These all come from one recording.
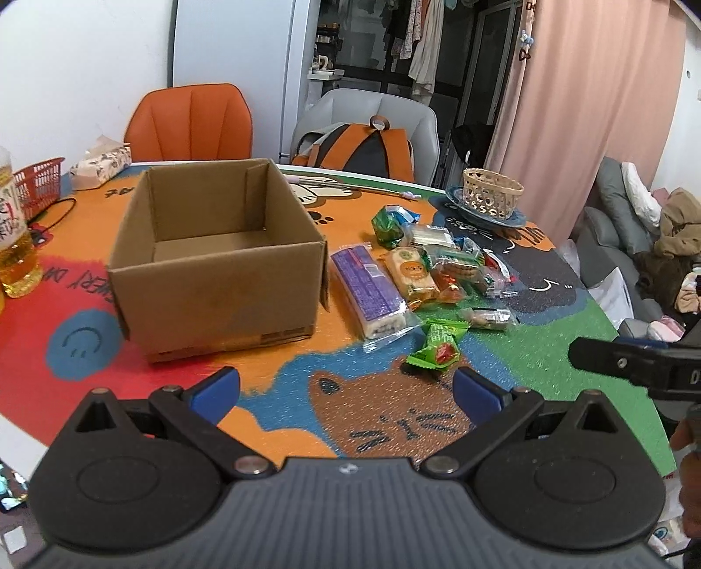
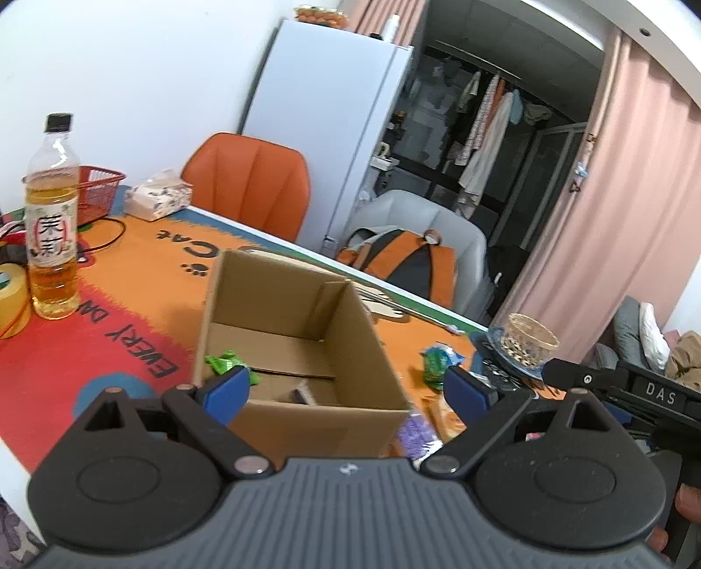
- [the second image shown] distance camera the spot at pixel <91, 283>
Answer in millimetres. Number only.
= 339
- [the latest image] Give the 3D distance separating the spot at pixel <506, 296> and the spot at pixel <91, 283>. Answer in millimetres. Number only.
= 1944
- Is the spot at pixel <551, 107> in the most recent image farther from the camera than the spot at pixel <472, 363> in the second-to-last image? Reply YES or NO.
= YES
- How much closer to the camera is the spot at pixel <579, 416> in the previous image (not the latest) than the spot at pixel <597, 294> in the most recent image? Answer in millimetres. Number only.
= 1509
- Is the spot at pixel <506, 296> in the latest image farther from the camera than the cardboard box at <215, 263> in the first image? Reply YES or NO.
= YES
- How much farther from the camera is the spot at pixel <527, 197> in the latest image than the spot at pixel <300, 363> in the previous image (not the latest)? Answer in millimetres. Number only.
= 2427
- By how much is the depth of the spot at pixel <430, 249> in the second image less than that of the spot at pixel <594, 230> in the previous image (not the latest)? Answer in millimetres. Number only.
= 619
